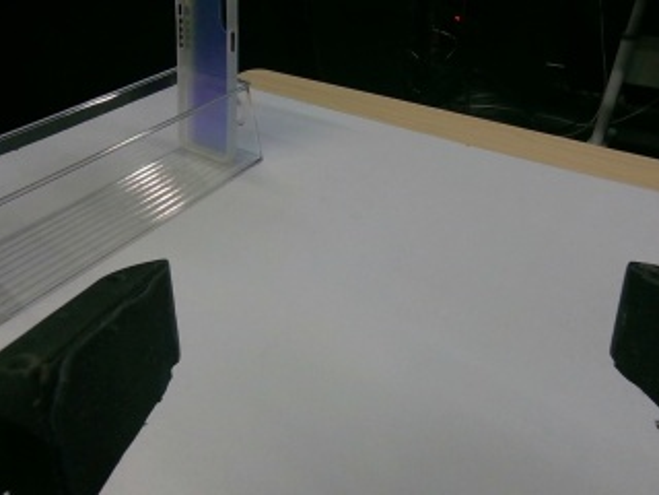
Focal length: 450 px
Comparing the phone case at pixel 206,71 with the surface at 462,427, the nearer to the camera is the surface at 462,427.
As far as I can tell, the tray at pixel 73,221 is 37.4 centimeters from the camera.
From the phone case at pixel 206,71 to the tray at pixel 73,221 it is 16.9 centimeters.
From the lens, the surface at 635,95 is about 157.0 centimeters away.
The distance from the camera to the surface at 657,343 is 7.7 centimeters.
